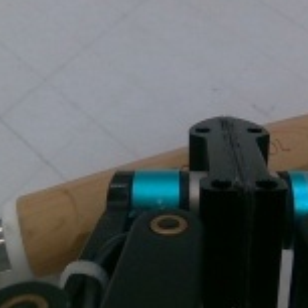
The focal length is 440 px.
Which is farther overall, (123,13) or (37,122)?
(123,13)

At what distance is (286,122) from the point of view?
11.4 centimetres

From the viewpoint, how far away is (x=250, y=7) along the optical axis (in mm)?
163

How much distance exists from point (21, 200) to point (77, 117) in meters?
0.043

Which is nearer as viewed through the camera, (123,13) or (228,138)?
(228,138)

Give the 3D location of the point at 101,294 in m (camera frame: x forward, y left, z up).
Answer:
(0.062, 0.007, -0.020)

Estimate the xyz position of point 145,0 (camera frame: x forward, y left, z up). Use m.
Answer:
(0.165, 0.003, 0.059)

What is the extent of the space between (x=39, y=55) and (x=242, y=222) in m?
0.109

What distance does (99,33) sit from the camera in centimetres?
15.9

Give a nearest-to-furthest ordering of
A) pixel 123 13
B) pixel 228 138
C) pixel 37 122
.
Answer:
pixel 228 138, pixel 37 122, pixel 123 13

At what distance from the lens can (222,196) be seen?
0.073 metres

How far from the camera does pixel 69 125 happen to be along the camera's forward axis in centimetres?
14.2

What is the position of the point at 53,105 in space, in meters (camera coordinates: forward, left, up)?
(0.145, 0.033, 0.016)

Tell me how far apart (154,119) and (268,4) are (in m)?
0.067

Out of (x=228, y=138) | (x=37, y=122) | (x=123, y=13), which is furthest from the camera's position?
(x=123, y=13)

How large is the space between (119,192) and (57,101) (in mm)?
75

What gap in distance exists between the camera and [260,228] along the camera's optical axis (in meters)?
0.074

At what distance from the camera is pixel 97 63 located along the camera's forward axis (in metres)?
0.153

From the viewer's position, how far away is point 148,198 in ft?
0.259

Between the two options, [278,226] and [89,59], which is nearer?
[278,226]

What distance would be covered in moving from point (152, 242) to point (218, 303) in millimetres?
21

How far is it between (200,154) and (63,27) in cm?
9.3

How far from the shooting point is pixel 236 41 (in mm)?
156
